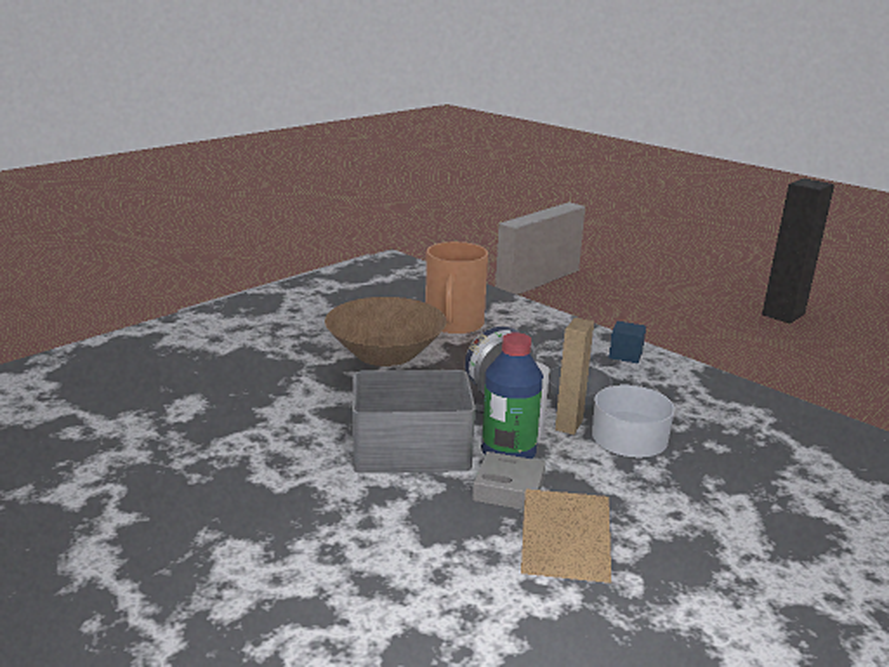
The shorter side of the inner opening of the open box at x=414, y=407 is 8.9 cm.
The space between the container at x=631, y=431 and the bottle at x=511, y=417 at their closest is 7.0 cm.
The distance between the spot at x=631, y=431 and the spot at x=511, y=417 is 13.7 cm.
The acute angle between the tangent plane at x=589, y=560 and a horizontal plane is 16 degrees.
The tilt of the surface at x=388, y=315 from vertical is 40 degrees.
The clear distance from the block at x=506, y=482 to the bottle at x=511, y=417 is 1.4 cm.
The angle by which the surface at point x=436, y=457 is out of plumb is 0 degrees.
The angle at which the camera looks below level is 25 degrees.
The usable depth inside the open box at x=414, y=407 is 7.0 cm.
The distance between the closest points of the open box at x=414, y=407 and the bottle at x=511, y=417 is 1.4 cm.
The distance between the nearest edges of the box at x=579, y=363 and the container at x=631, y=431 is 1.4 cm.
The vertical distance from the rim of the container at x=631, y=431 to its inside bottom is 3.5 cm.
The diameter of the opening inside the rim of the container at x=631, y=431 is 8.5 cm.
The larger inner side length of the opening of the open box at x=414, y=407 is 12.2 cm.
